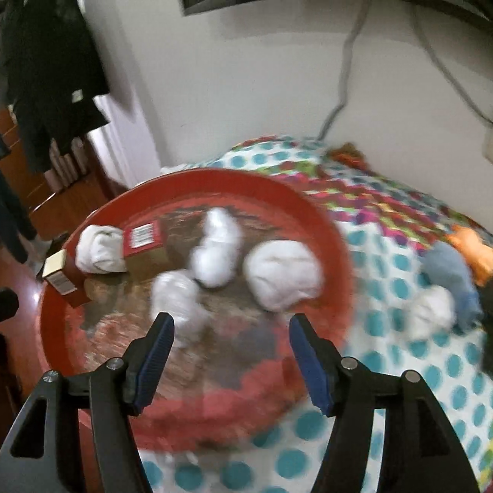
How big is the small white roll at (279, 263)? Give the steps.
Actual span ≈ 5.5 cm
Endpoints: (270, 240), (295, 302)
Span in pixels = sqrt((295 - 270)^2 + (302 - 240)^2) = 67 px
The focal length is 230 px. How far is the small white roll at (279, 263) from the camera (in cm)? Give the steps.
Distance = focal length * actual span / span in pixels = 230 * 5.5 / 67 = 18.9 cm
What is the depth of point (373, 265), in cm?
19.6
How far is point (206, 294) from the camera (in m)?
0.22
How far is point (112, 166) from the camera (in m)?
1.44
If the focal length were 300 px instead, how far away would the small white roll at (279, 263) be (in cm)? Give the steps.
Distance = focal length * actual span / span in pixels = 300 * 5.5 / 67 = 24.6 cm
